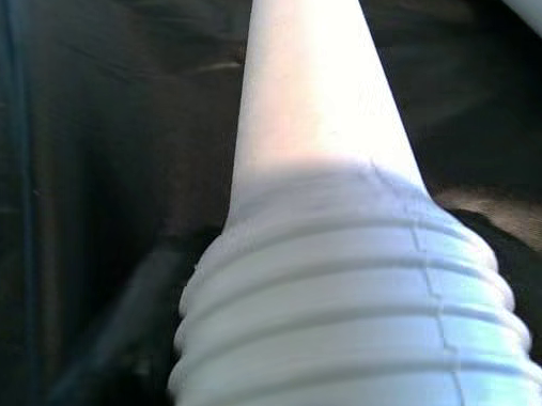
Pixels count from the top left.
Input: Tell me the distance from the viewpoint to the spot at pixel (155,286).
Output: Around 6.9 centimeters
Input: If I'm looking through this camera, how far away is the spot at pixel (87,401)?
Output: Around 6.2 centimeters
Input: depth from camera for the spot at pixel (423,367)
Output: Around 5.6 centimeters
